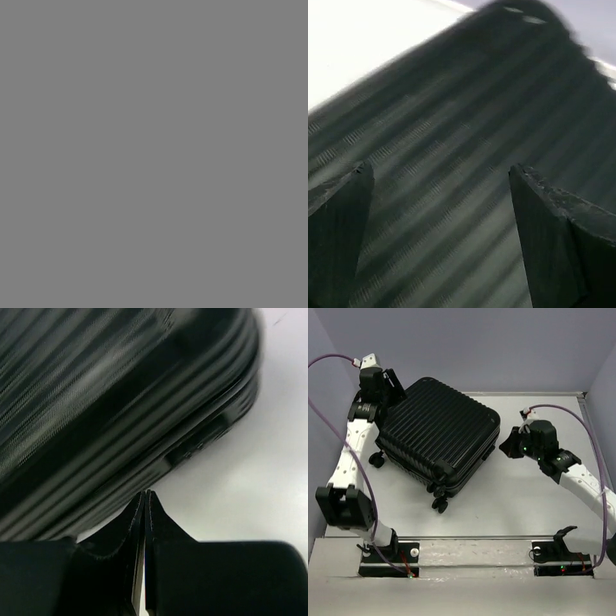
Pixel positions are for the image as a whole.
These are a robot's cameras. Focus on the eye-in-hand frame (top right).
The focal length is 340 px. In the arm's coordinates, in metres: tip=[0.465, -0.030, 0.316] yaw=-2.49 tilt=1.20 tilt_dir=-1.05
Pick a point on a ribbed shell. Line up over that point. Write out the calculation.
Ribbed shell: at (461, 144)
Where the gripper would land: (405, 189)
Offset right in the image ≈ 0.040 m
Offset up in the image ≈ 0.033 m
Image right, in the arm's axes = (cos(yaw), sin(yaw)) = (cos(-2.49), sin(-2.49)) = (-0.795, -0.606)
Image up, in the arm's axes = (-sin(yaw), cos(yaw)) = (0.606, -0.795)
Move = offset right × image right + offset up × image up = 0.040 × (-0.795, -0.606) + 0.033 × (0.606, -0.795) = (-0.012, -0.050) m
Goal = tip + move = (0.465, -0.030) + (-0.012, -0.050) = (0.453, -0.080) m
Length of the move = √((-0.012)² + (-0.050)²) = 0.051 m
Lined up before the move (within 0.02 m)? 0.051 ≥ 0.02, so no
